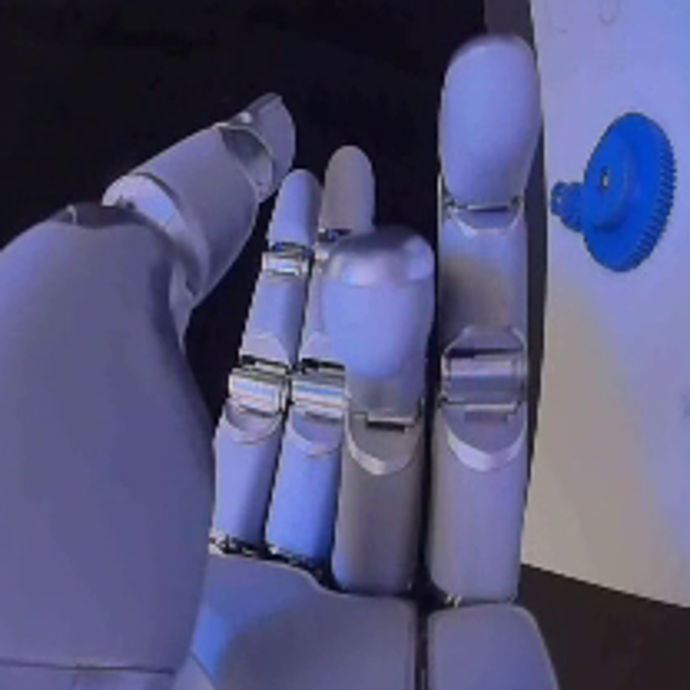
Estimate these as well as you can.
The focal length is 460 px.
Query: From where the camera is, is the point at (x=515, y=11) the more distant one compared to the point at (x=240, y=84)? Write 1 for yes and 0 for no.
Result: 0
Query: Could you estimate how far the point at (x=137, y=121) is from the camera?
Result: 20.4 inches
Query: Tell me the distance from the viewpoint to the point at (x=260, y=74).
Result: 21.8 inches
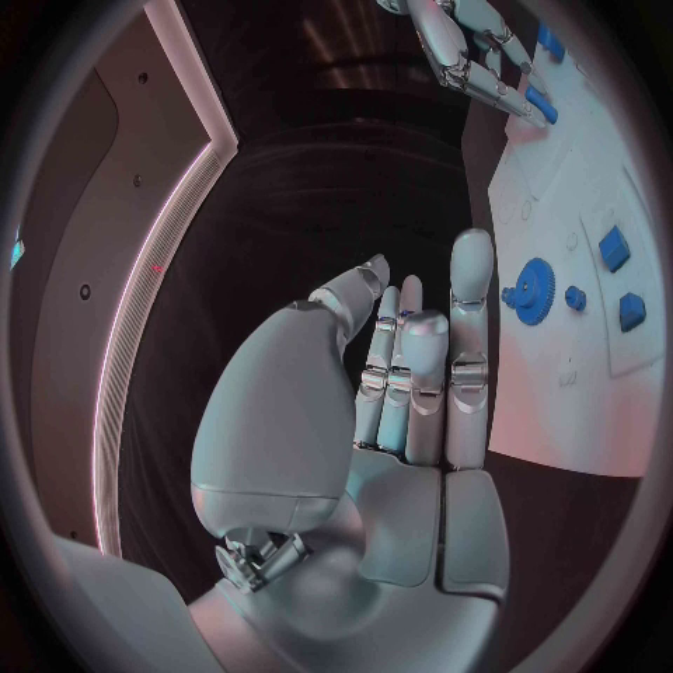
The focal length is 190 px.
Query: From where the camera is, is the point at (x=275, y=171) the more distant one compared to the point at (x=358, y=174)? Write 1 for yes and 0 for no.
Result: 1
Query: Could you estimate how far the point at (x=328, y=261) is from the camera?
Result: 23.5 inches
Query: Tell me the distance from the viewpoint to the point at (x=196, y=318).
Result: 26.1 inches
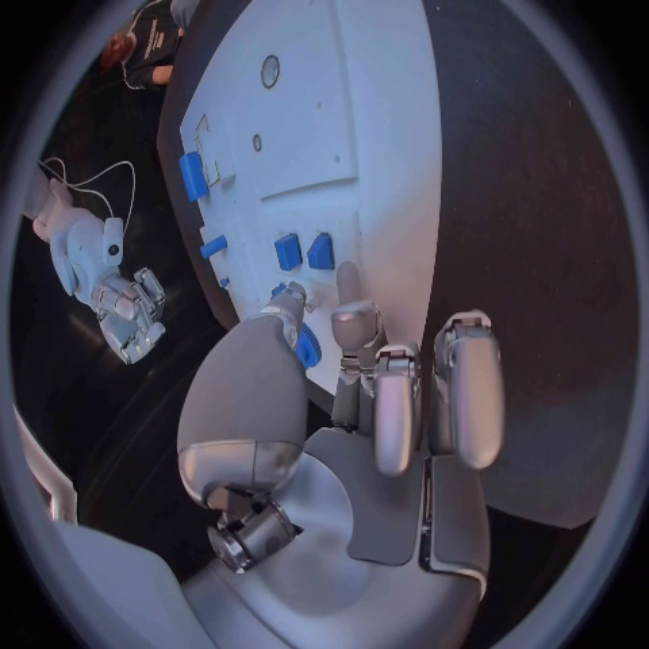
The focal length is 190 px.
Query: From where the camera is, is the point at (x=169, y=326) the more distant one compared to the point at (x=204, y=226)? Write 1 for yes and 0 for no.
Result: 1
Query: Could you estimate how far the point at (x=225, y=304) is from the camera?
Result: 16.8 inches
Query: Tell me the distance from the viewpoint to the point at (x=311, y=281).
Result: 6.9 inches
